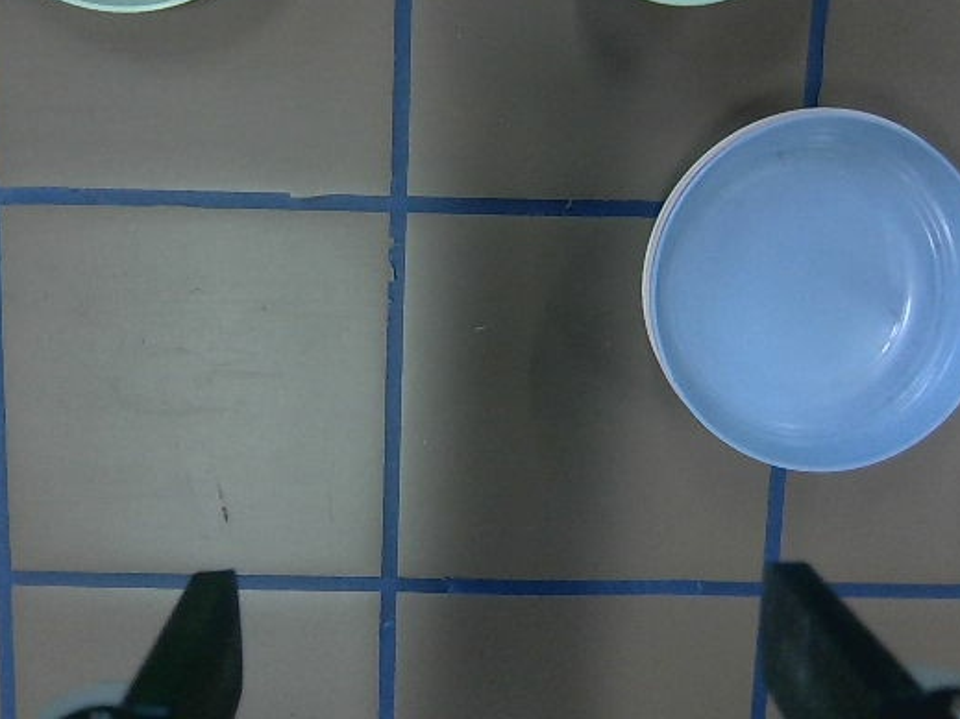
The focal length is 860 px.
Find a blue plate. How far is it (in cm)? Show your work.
Pixel: (820, 285)
Endpoints: (695, 416), (949, 162)
Span in pixels = sqrt((949 - 695)**2 + (416 - 162)**2) = 359 px
Physical span ~ 20.1 cm
Depth = focal length * physical span / span in pixels = 860 * 20.1 / 359 = 48.2 cm
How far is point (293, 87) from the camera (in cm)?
49.9
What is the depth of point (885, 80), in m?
0.504
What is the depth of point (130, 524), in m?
0.533
